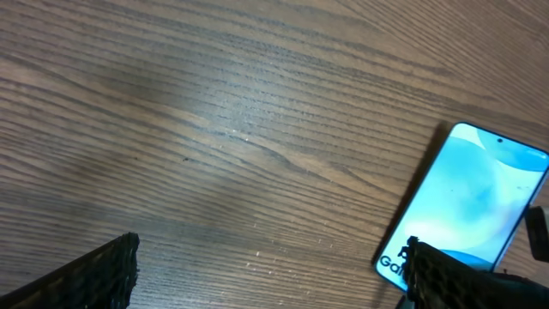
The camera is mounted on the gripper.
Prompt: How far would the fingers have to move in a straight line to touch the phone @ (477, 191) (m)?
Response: Close to 0.228 metres.

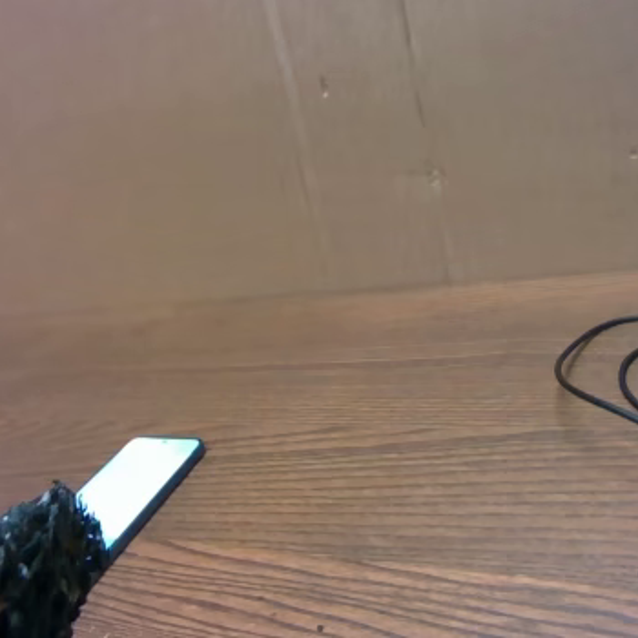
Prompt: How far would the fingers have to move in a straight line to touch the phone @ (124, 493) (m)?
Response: Close to 0.391 metres.

